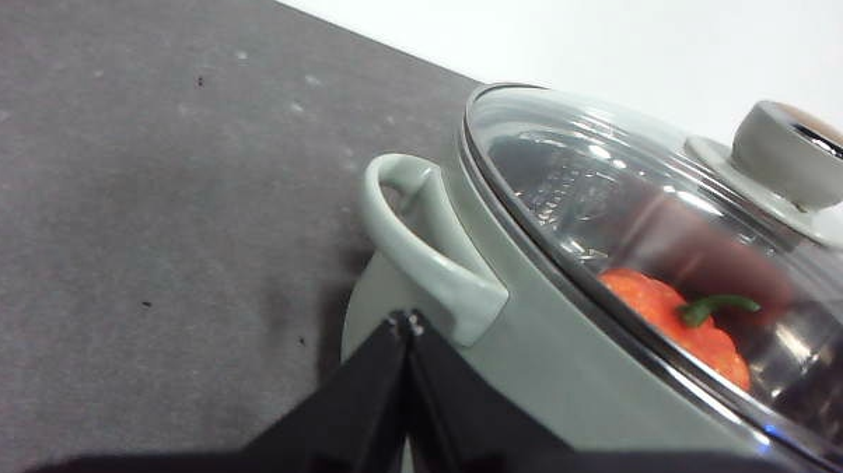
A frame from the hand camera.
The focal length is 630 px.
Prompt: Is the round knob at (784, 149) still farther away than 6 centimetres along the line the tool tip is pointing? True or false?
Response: True.

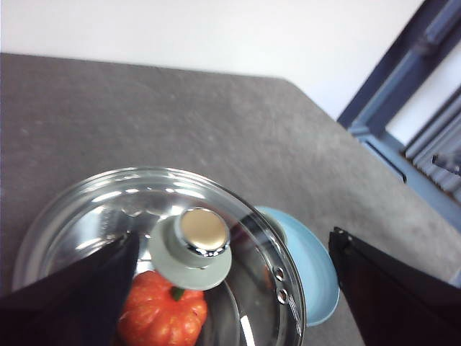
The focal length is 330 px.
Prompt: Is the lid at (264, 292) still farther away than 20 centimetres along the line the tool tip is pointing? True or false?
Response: False.

